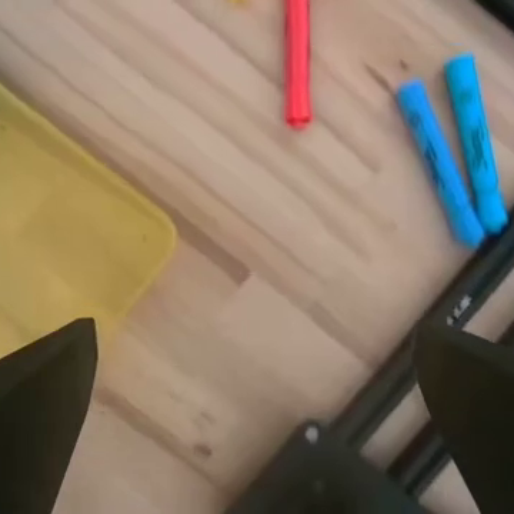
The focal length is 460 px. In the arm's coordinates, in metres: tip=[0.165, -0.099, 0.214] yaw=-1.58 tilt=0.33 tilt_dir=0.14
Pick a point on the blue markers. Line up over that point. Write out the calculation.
Blue markers: at (474, 142)
Where the gripper would land: (244, 275)
Gap right in the image ≈ 0.157 m
Gap up in the image ≈ 0.094 m
Image right, in the arm's axes = (cos(yaw), sin(yaw)) = (cos(-1.58), sin(-1.58)) = (-0.009, -1.000)
Image up, in the arm's axes = (-sin(yaw), cos(yaw)) = (1.000, -0.009)
Move = gap right × image right + gap up × image up = 0.157 × (-0.009, -1.000) + 0.094 × (1.000, -0.009) = (0.093, -0.158) m
New position = tip + move = (0.165, -0.099) + (0.093, -0.158) = (0.258, -0.257) m
Distance to move = √(0.093² + (-0.158)²) = 0.183 m
Already lined up (within 0.02 m)? 0.183 ≥ 0.02, so no
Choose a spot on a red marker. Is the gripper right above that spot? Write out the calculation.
Red marker: at (297, 64)
Where the gripper would land: (244, 275)
Gap right in the image ≈ 0.036 m
Gap up in the image ≈ 0.147 m
Image right, in the arm's axes = (cos(yaw), sin(yaw)) = (cos(-1.58), sin(-1.58)) = (-0.009, -1.000)
Image up, in the arm's axes = (-sin(yaw), cos(yaw)) = (1.000, -0.009)
Move = gap right × image right + gap up × image up = 0.036 × (-0.009, -1.000) + 0.147 × (1.000, -0.009) = (0.147, -0.037) m
New position = tip + move = (0.165, -0.099) + (0.147, -0.037) = (0.312, -0.136) m
Distance to move = √(0.147² + (-0.037)²) = 0.152 m
Lined up (within 0.02 m)? 0.152 ≥ 0.02, so no
